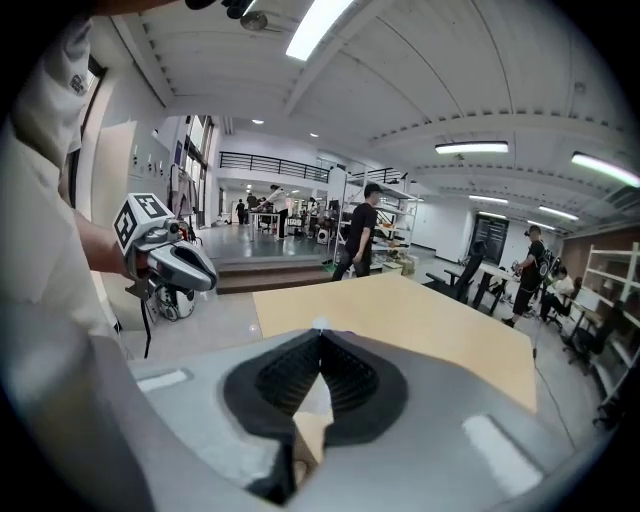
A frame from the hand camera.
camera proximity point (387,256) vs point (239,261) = Point (239,261).
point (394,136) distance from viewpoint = 2.33m.
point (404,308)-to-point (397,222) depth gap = 3.11m.
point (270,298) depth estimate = 0.63m.
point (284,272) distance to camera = 2.59m.
